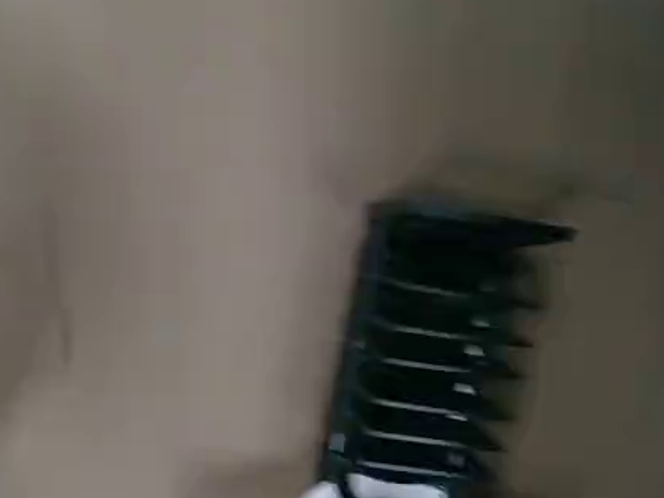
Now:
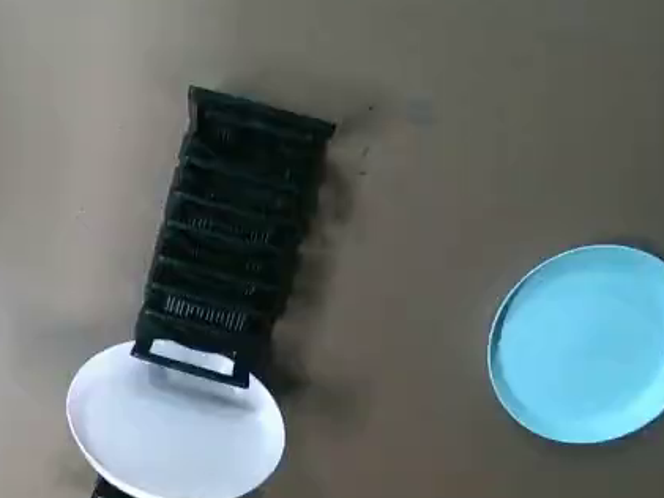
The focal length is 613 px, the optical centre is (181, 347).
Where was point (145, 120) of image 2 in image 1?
[313, 231]
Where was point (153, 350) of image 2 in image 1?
[358, 497]
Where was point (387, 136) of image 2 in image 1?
[585, 221]
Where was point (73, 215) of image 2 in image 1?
[234, 345]
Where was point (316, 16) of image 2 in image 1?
[501, 96]
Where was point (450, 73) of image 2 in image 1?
[653, 144]
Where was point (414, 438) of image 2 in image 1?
out of view
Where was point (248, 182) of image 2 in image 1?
[453, 295]
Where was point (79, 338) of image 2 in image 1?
[249, 481]
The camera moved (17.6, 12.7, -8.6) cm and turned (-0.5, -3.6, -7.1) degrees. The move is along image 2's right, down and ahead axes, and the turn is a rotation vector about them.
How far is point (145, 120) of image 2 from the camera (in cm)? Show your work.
In image 1: (313, 231)
Lens distortion: small
With the camera's turn undone = (313, 231) rotated by (0.5, 3.6, 7.1) degrees = (368, 243)
Disparity in x = 368 − 145 = 223 px
Pixels from centre = 368 − 181 = 187 px
Depth = (focal length × move right − pixels from centre × move ahead) ÷ disparity = (613 × 17.6 − 187 × (-8.6)) ÷ 223 = (10788.8 − (-1608.2)) ÷ 223 = 12397 ÷ 223 = 55.6 cm
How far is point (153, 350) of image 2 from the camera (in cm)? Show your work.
In image 1: (358, 497)
Lens distortion: small
With the camera's turn undone = (358, 497) rotated by (0.5, 3.6, 7.1) degrees = (380, 518)
Disparity in x = 380 − 153 = 227 px
Pixels from centre = 380 − 181 = 199 px
Depth = (focal length × move right − pixels from centre × move ahead) ÷ disparity = (613 × 17.6 − 199 × (-8.6)) ÷ 227 = (10788.8 − (-1711.4)) ÷ 227 = 12500.2 ÷ 227 = 55.1 cm
